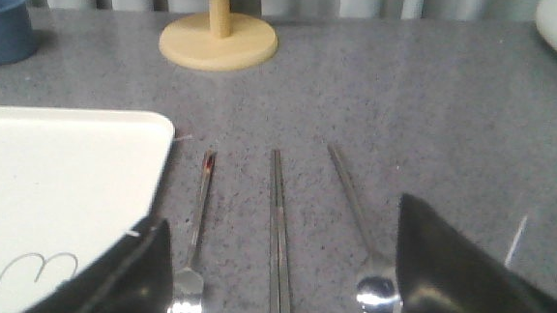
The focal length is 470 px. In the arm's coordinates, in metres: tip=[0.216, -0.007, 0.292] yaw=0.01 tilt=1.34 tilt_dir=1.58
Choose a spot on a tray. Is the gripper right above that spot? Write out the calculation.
Tray: pixel (59, 176)
Going straight down, the gripper lands: below the picture
Error right in the picture ≈ -0.188 m
Error up in the picture ≈ 0.221 m
Picture right, in the arm's axes = (cos(yaw), sin(yaw)) = (cos(0.01), sin(0.01)) = (1.000, 0.010)
Picture up, in the arm's axes = (-sin(yaw), cos(yaw)) = (-0.010, 1.000)
Move = error right × picture right + error up × picture up = -0.188 × (1.000, 0.010) + 0.221 × (-0.010, 1.000) = (-0.190, 0.219) m
New position = tip + move = (0.216, -0.007) + (-0.190, 0.219) = (0.026, 0.212) m
Length of the move = √((-0.190)² + 0.219²) = 0.290 m
Lined up (within 0.02 m)? 0.290 ≥ 0.02, so no
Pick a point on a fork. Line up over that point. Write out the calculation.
Fork: pixel (189, 286)
Going straight down, the gripper lands: below the picture
Error right in the picture ≈ -0.066 m
Error up in the picture ≈ 0.117 m
Picture right, in the arm's axes = (cos(yaw), sin(yaw)) = (cos(0.01), sin(0.01)) = (1.000, 0.010)
Picture up, in the arm's axes = (-sin(yaw), cos(yaw)) = (-0.010, 1.000)
Move = error right × picture right + error up × picture up = -0.066 × (1.000, 0.010) + 0.117 × (-0.010, 1.000) = (-0.067, 0.116) m
New position = tip + move = (0.216, -0.007) + (-0.067, 0.116) = (0.149, 0.109) m
Length of the move = √((-0.067)² + 0.116²) = 0.134 m
Lined up already (within 0.02 m)? 0.134 ≥ 0.02, so no
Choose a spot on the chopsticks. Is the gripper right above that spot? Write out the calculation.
Chopsticks: pixel (278, 254)
Going straight down, the gripper lands: below the picture
Error right in the picture ≈ -0.008 m
Error up in the picture ≈ 0.147 m
Picture right, in the arm's axes = (cos(yaw), sin(yaw)) = (cos(0.01), sin(0.01)) = (1.000, 0.010)
Picture up, in the arm's axes = (-sin(yaw), cos(yaw)) = (-0.010, 1.000)
Move = error right × picture right + error up × picture up = -0.008 × (1.000, 0.010) + 0.147 × (-0.010, 1.000) = (-0.009, 0.147) m
New position = tip + move = (0.216, -0.007) + (-0.009, 0.147) = (0.207, 0.140) m
Length of the move = √((-0.009)² + 0.147²) = 0.147 m
Lined up (within 0.02 m)? 0.147 ≥ 0.02, so no
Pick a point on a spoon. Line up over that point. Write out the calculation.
Spoon: pixel (363, 234)
Going straight down, the gripper lands: below the picture
Error right in the picture ≈ 0.055 m
Error up in the picture ≈ 0.166 m
Picture right, in the arm's axes = (cos(yaw), sin(yaw)) = (cos(0.01), sin(0.01)) = (1.000, 0.010)
Picture up, in the arm's axes = (-sin(yaw), cos(yaw)) = (-0.010, 1.000)
Move = error right × picture right + error up × picture up = 0.055 × (1.000, 0.010) + 0.166 × (-0.010, 1.000) = (0.053, 0.167) m
New position = tip + move = (0.216, -0.007) + (0.053, 0.167) = (0.269, 0.160) m
Length of the move = √(0.053² + 0.167²) = 0.175 m
Lined up already (within 0.02 m)? 0.175 ≥ 0.02, so no
